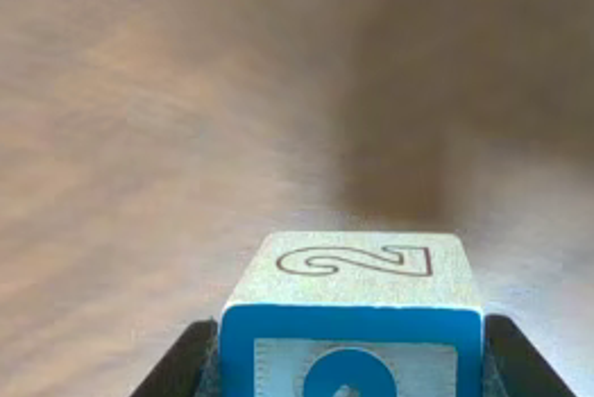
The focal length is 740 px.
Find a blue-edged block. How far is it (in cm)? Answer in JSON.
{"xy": [361, 296], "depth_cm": 8.2}
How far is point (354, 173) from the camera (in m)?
0.137
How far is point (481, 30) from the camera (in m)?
0.130
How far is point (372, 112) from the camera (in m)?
0.135
